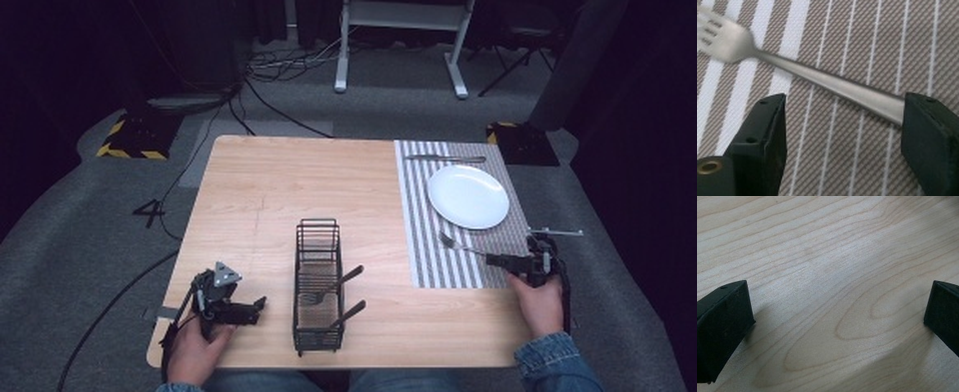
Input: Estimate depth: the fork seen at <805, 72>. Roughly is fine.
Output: 133 mm
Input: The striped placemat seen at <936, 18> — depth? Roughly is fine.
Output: 123 mm
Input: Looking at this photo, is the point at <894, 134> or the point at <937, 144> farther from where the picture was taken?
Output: The point at <894, 134>
